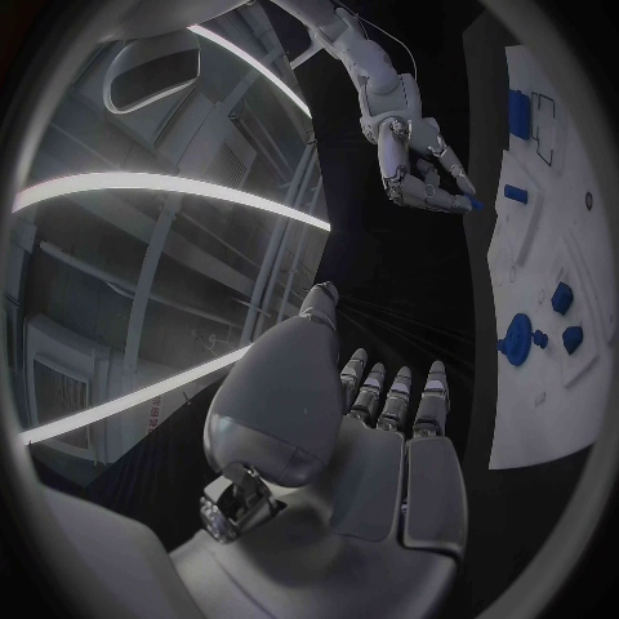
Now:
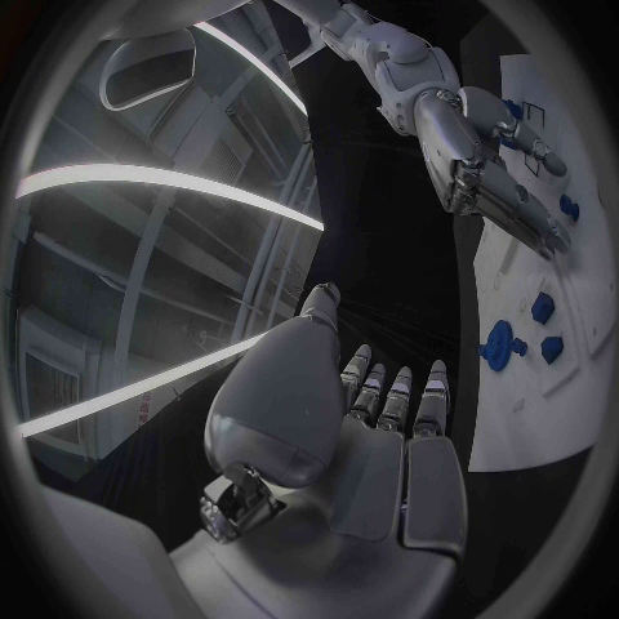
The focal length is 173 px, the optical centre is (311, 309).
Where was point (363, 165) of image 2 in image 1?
[368, 163]
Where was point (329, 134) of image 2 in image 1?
[333, 134]
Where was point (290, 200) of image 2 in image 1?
[296, 202]
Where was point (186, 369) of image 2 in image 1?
[195, 373]
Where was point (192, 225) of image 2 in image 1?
[199, 230]
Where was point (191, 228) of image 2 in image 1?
[198, 233]
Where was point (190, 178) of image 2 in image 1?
[195, 183]
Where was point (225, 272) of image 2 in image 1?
[232, 276]
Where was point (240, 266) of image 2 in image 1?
[247, 269]
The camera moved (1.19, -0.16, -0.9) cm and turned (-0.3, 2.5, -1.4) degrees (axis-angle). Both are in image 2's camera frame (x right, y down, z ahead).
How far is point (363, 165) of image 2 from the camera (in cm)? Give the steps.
Match in image 1: (368, 163)
Lens distortion: too large to triangulate
Depth by eye ~ 115.9 cm
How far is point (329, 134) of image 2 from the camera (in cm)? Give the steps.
Match in image 1: (333, 134)
Lens distortion: small
Without the rotation = (333, 134) rotated by (0.3, -2.5, 1.4) degrees = (330, 134)
Disparity in x = 330 - 329 = 1 px, too small to triangulate
Depth by eye ~ 116.3 cm
